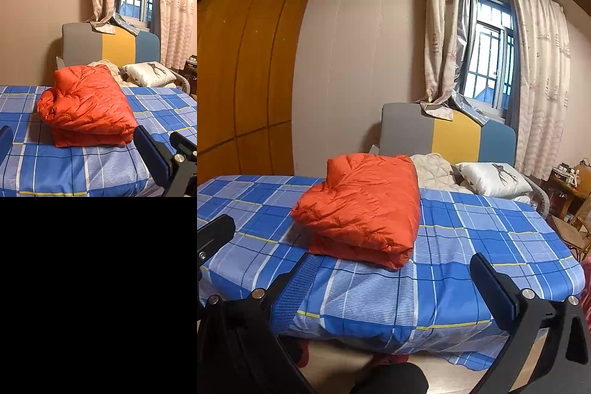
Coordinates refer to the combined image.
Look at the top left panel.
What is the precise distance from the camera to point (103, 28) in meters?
1.34

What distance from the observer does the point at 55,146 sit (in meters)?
0.40

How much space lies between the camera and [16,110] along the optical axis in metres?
0.51

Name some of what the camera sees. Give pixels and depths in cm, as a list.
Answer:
- orange puffy jacket [87,108]: 36.8 cm

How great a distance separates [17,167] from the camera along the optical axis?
302mm

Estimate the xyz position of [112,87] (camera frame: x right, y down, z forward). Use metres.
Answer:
(0.048, -0.037, 0.496)

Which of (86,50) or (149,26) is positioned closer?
(86,50)

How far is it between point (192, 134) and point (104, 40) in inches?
45.66

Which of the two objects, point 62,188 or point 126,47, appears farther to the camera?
point 126,47

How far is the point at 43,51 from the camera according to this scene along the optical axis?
60.84 inches

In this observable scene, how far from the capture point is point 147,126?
558mm

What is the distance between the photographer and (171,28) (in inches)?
61.62

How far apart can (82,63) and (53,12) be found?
69.8cm

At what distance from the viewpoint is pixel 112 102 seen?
419 millimetres

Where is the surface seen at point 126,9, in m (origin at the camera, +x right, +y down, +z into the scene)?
(0.444, -1.216, 1.738)

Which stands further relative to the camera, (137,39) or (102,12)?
(137,39)

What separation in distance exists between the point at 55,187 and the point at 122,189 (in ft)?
0.58

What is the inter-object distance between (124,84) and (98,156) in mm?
896
